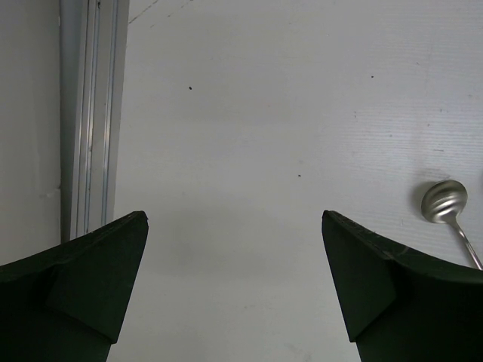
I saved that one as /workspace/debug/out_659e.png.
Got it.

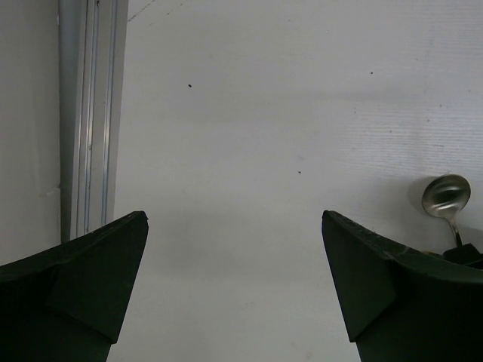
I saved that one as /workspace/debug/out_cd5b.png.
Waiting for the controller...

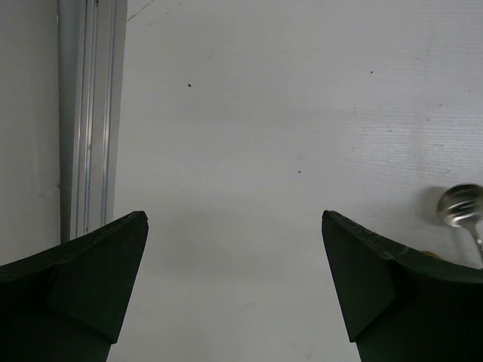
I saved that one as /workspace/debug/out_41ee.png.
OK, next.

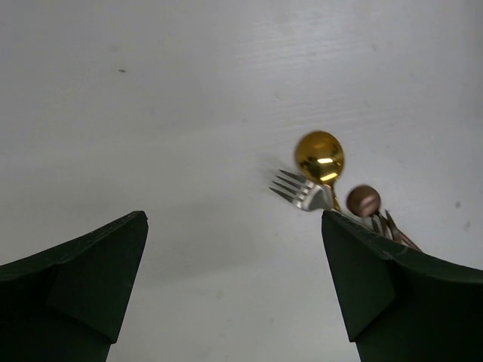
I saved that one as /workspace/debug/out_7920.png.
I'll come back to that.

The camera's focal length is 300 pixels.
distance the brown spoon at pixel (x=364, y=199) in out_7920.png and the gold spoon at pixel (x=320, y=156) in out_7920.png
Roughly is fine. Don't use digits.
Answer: Six centimetres.
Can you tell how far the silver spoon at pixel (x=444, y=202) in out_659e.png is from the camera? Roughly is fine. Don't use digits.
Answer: Thirty-one centimetres.
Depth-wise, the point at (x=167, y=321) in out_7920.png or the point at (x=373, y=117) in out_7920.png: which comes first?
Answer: The point at (x=373, y=117) in out_7920.png.
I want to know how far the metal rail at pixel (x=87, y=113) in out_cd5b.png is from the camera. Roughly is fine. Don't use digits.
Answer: Forty-three centimetres.
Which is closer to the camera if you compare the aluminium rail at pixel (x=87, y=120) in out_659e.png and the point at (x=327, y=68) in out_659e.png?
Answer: The point at (x=327, y=68) in out_659e.png.
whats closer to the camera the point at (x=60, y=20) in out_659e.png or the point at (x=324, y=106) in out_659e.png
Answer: The point at (x=324, y=106) in out_659e.png.
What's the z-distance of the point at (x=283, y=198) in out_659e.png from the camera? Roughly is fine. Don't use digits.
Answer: Thirty-six centimetres.
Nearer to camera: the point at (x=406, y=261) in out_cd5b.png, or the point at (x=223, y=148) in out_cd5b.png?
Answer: The point at (x=406, y=261) in out_cd5b.png.
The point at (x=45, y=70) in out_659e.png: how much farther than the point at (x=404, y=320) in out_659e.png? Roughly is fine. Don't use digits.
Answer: Thirty-seven centimetres.
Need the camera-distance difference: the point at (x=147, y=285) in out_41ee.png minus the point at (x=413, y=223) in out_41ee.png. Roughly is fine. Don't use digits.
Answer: Seven centimetres.
